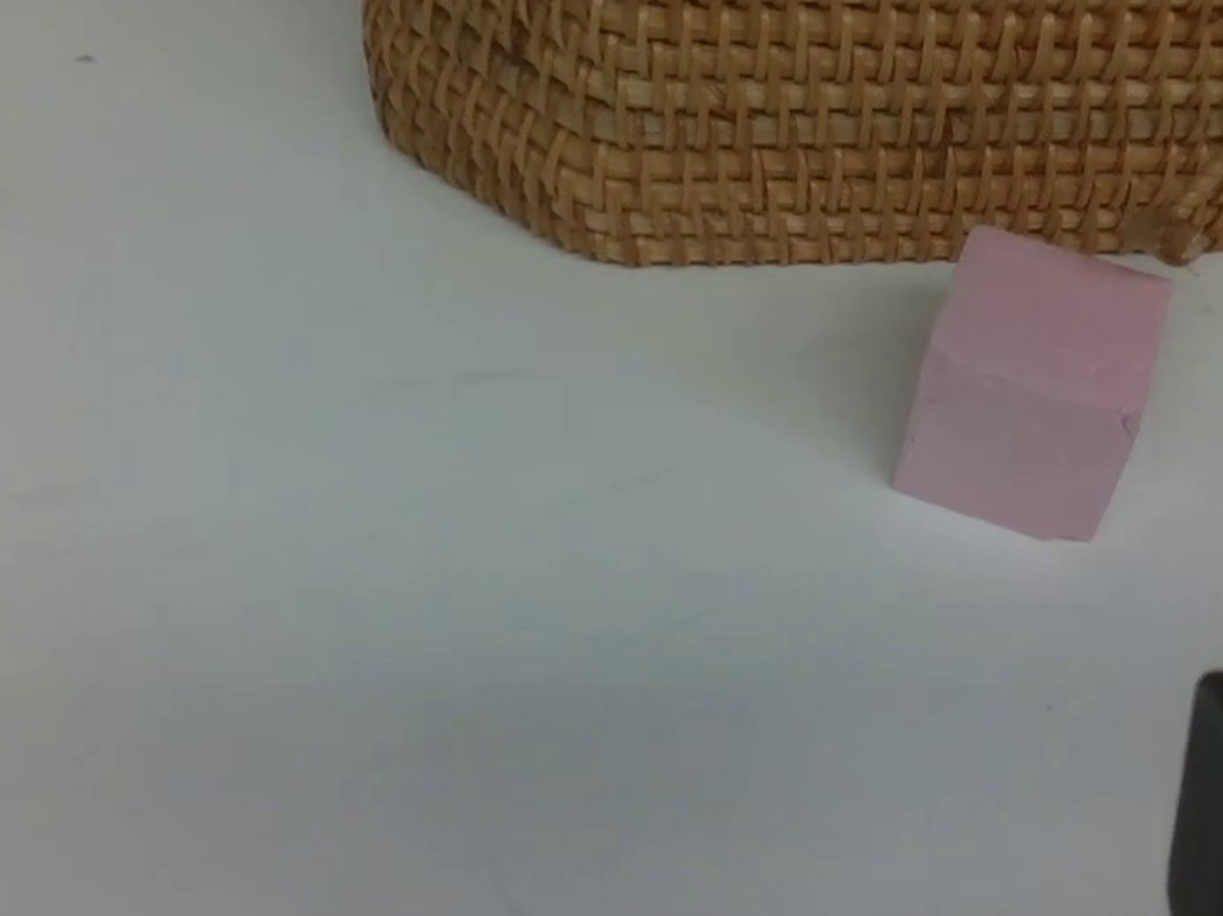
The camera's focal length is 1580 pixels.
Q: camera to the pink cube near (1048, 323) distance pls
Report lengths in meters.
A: approximately 0.252 meters
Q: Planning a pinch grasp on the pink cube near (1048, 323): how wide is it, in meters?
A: approximately 0.033 meters
